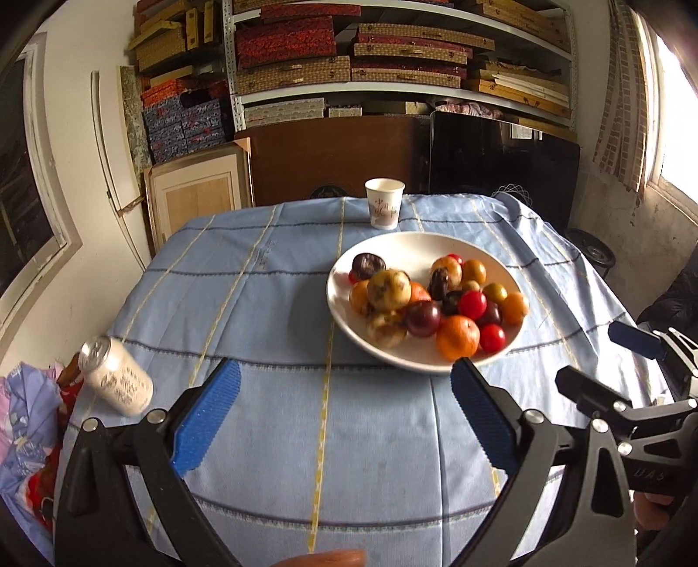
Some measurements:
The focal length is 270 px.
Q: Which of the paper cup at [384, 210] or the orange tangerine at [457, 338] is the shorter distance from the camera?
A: Closer: the orange tangerine
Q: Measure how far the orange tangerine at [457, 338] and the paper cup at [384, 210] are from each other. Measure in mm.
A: approx 300 mm
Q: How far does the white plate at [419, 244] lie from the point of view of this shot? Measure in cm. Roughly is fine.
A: 42 cm from the camera.
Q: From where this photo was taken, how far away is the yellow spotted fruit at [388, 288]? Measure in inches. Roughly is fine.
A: 10 in, roughly.
